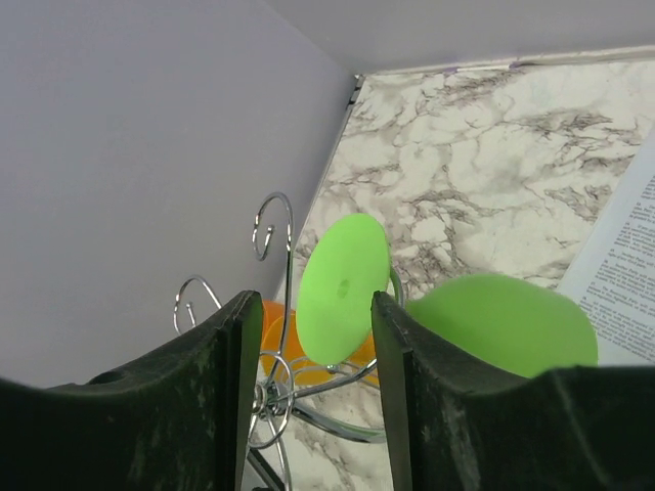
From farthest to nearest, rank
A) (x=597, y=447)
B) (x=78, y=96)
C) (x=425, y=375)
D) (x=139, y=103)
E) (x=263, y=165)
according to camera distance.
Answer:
(x=263, y=165) > (x=139, y=103) > (x=78, y=96) > (x=425, y=375) > (x=597, y=447)

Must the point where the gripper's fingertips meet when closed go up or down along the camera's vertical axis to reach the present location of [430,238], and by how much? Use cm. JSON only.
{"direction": "up", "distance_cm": 3.3}

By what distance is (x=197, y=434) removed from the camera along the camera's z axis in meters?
0.078

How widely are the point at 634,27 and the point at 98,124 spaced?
667 mm

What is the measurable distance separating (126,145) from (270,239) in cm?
29.7

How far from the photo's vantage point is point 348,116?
31.24 inches

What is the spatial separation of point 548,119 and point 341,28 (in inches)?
14.34

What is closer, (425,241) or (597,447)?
(597,447)

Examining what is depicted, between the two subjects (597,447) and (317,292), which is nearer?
(597,447)

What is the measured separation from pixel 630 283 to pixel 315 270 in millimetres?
350

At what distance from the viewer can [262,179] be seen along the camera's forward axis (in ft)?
2.442

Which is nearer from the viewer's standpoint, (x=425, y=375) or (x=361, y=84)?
(x=425, y=375)

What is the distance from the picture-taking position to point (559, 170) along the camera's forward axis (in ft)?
1.545

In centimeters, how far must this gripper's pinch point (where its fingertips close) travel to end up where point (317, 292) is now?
6.0

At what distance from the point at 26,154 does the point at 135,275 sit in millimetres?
223

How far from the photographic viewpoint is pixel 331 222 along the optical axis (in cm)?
72.2

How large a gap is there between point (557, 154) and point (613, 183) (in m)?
0.073

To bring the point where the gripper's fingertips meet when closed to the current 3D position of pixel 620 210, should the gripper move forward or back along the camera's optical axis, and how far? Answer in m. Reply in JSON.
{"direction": "forward", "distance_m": 0.262}

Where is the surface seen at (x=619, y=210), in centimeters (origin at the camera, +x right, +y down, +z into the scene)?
(30.0, -4.0, 41.2)

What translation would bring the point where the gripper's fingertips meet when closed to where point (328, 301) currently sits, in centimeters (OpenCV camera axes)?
(0.4, 0.7, 5.1)

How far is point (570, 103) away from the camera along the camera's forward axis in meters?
0.482

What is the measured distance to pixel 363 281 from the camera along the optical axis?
0.183 meters

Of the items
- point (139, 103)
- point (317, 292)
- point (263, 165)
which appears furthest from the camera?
point (263, 165)

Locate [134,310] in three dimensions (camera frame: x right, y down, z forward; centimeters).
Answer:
(-32.1, 10.2, 65.3)

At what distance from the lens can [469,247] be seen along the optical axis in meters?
0.523

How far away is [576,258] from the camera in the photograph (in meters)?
0.431

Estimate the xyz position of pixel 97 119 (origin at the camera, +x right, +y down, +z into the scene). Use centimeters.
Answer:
(-32.5, -18.1, 55.4)
